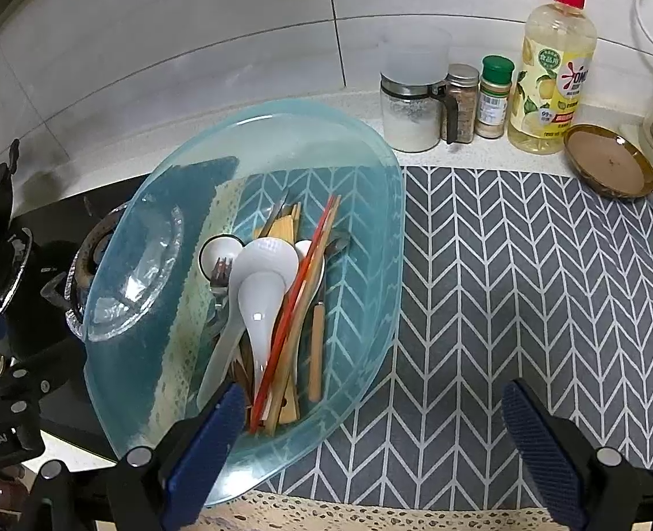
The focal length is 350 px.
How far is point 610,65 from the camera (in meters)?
0.321

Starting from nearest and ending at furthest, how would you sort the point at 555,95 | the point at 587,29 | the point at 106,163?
the point at 587,29 < the point at 555,95 < the point at 106,163

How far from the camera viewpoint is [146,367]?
1.033ft

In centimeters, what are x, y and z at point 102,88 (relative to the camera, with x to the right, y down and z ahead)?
(-39.2, -30.2, 45.9)

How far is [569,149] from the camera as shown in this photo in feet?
1.164

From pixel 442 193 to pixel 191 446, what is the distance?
1.205 feet

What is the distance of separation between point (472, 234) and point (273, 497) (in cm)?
31.5

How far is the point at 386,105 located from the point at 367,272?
209 mm

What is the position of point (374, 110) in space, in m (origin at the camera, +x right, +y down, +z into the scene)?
(0.062, -0.221, 0.466)

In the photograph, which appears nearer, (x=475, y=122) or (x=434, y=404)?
(x=434, y=404)

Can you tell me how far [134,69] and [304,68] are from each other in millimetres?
275

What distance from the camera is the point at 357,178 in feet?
1.328

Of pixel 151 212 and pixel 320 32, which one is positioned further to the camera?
pixel 320 32

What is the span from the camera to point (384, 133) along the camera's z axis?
0.442m

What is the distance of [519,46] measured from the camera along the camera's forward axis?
0.350m

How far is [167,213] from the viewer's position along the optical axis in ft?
1.242

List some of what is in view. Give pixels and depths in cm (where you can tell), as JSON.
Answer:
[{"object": "dish soap bottle", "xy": [554, 68], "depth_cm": 28.5}, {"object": "tiled wall stand spice jars", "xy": [464, 101], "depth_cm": 36.7}, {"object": "grey herringbone mat", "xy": [537, 298], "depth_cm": 29.1}, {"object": "blue see-through glass dish", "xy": [365, 253]}, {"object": "brown saucer", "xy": [609, 161], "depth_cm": 35.5}]

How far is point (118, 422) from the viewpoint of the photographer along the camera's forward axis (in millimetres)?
206
